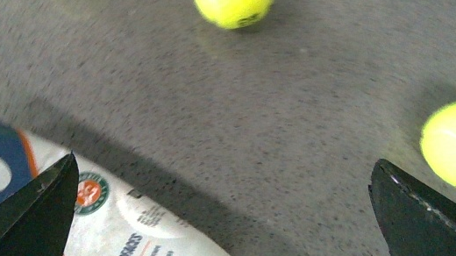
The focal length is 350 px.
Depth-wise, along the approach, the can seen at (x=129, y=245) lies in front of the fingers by 5.5 cm.
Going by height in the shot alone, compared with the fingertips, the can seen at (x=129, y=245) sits lower.
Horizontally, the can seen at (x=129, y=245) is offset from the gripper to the left.
